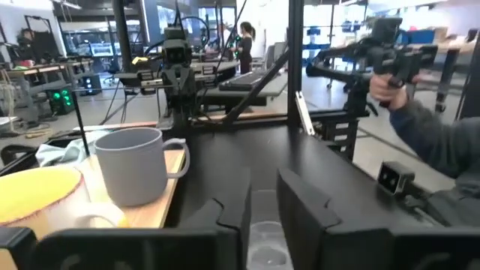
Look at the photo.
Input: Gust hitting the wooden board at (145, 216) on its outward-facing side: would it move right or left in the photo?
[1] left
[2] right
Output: 2
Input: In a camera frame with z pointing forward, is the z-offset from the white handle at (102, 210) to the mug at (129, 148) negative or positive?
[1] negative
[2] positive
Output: 2
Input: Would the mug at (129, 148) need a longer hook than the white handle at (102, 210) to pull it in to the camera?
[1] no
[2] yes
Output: 2
